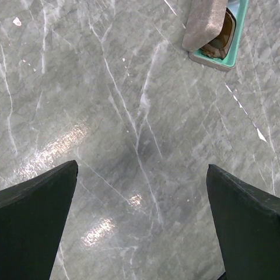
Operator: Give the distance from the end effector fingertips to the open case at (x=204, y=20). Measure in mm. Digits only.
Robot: 193
